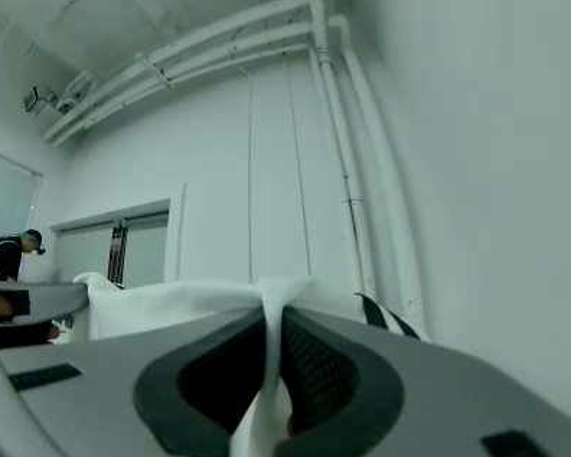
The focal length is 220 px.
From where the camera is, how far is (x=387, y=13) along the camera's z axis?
2.780ft

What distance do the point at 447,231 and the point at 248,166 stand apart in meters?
1.10

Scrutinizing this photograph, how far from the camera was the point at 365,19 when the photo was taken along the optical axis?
116.0 cm

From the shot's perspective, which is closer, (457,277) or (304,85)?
(457,277)

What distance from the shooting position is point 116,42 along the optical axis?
144.5 cm

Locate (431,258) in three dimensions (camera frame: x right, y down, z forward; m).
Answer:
(0.655, 0.148, 0.881)

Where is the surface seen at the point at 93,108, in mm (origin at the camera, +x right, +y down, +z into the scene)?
(-1973, -1166, 1585)

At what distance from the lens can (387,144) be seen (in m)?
0.97

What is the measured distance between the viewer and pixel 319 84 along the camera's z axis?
3.742 ft

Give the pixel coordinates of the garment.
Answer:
[182,303]

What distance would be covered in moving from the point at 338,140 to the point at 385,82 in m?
0.57

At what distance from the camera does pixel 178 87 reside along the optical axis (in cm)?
162.3

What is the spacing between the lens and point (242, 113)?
1.33 m

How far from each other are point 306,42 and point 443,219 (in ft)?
4.74

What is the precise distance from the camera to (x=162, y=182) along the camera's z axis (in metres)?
1.40

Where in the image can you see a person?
(10, 251)

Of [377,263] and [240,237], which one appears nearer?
[377,263]

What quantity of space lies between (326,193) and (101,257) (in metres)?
1.96

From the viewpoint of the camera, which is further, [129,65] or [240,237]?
[129,65]
